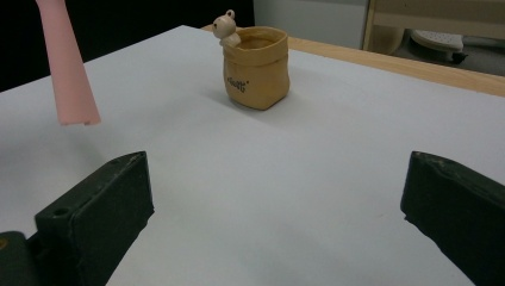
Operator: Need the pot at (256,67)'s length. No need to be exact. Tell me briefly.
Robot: Estimated 10 cm.
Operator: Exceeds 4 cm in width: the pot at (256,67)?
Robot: Yes
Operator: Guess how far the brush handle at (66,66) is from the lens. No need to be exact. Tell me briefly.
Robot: Estimated at 19 cm.
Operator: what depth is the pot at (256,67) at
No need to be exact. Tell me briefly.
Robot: Somewhere near 28 cm.
